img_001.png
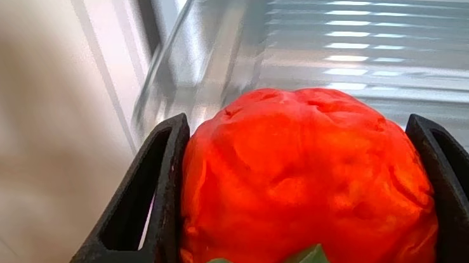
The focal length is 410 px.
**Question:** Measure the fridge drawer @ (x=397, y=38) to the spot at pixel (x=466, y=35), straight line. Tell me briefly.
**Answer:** I get 8.1cm.

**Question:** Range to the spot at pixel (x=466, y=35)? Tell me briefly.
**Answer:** Depth: 46.8cm.

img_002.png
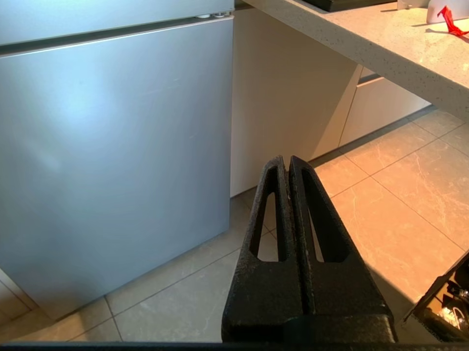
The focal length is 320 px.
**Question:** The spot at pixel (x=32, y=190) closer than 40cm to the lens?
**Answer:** Nope

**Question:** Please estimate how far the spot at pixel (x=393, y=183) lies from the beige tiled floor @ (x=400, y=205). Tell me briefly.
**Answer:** My estimate is 12.3cm.

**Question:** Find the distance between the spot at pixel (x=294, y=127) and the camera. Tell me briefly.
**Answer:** Looks like 114.1cm.

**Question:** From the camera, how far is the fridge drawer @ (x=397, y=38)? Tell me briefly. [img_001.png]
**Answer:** Around 47.9cm.

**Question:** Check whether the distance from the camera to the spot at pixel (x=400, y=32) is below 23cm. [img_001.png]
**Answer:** Nope

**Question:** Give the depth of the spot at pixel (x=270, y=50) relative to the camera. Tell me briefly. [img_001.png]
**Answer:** 50.6cm, roughly.

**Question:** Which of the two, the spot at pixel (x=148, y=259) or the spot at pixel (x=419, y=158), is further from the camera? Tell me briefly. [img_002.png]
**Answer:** Farther: the spot at pixel (x=419, y=158)

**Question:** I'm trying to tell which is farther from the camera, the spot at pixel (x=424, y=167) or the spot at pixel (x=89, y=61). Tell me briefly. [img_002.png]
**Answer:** The spot at pixel (x=424, y=167) is farther.

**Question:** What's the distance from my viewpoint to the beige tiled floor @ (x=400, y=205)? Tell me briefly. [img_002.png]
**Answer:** Estimated at 130.3cm.

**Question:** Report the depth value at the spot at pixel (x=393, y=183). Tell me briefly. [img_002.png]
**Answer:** About 138.5cm from the camera.

